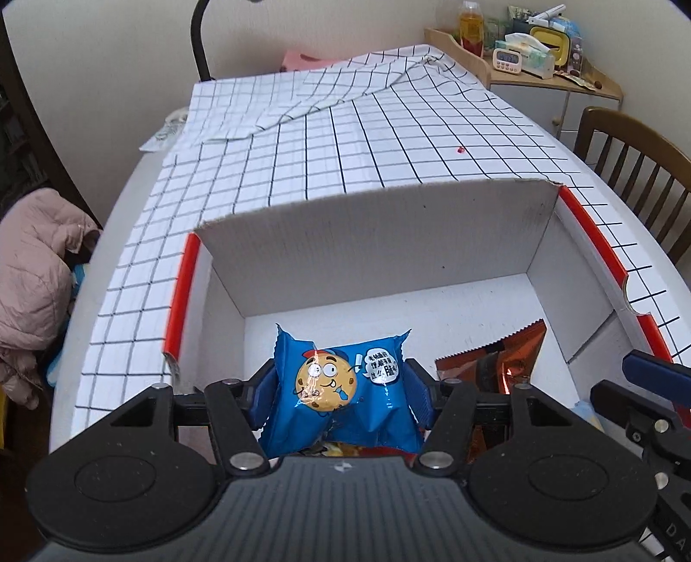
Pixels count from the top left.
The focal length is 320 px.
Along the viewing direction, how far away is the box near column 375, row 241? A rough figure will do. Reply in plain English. The camera's distance to the box near column 375, row 241 comes out to 23 centimetres.
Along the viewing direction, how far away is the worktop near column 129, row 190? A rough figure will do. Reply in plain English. The camera's distance to the worktop near column 129, row 190 comes out to 48 centimetres.
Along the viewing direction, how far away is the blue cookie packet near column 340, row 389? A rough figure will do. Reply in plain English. The camera's distance to the blue cookie packet near column 340, row 389 comes out to 12 centimetres.
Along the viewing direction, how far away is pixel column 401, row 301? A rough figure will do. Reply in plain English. The camera's distance to pixel column 401, row 301 comes out to 28 centimetres.
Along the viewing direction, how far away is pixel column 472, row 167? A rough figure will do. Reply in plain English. The camera's distance to pixel column 472, row 167 comes out to 39 centimetres.
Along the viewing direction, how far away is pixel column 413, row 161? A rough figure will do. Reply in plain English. The camera's distance to pixel column 413, row 161 comes out to 41 centimetres.
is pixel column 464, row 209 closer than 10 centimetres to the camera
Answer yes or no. No
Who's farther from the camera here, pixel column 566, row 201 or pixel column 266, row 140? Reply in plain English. Comparing pixel column 566, row 201 with pixel column 266, row 140, the object at greater depth is pixel column 266, row 140.
